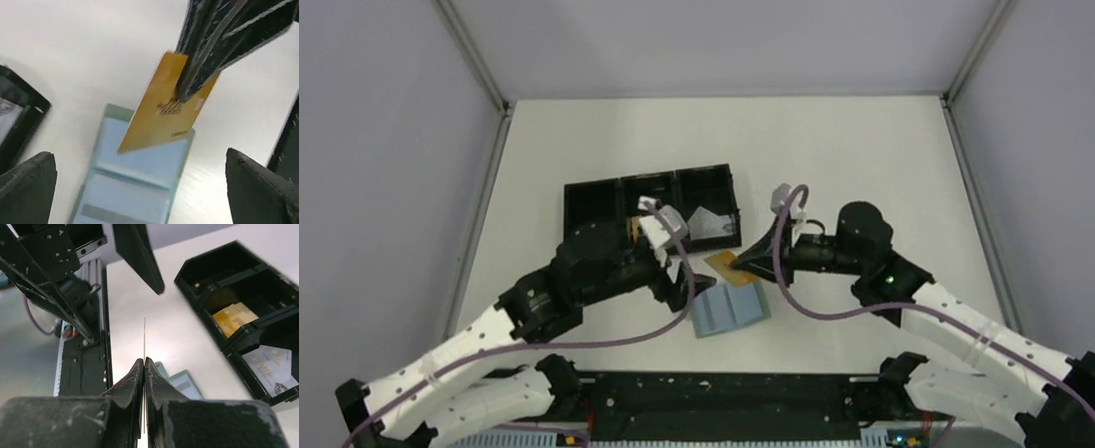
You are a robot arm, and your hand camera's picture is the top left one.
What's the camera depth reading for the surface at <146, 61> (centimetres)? 46.6
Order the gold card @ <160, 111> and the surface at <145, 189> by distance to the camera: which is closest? gold card @ <160, 111>
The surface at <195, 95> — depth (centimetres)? 20.3
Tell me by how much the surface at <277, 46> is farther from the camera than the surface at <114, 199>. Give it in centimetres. 12.3
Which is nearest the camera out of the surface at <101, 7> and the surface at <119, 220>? surface at <119, 220>
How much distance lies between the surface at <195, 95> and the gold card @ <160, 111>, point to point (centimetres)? 3.6
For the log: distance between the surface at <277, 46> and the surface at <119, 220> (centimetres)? 32.8
